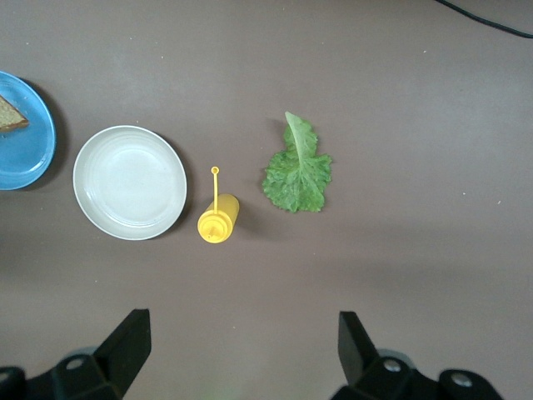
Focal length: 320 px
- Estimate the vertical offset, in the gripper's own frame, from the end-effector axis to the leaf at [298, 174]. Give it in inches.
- 2.4 in up.
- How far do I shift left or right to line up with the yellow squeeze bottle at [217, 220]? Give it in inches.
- 2.1 in to the left.
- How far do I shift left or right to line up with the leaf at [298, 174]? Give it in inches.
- 2.6 in to the right.
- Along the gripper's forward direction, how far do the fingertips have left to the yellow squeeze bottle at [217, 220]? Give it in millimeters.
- 269 mm.
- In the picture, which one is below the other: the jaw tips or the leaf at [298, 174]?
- The jaw tips.
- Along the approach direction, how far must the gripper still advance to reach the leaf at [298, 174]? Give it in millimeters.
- 389 mm.
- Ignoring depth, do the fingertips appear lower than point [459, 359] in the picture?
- No.
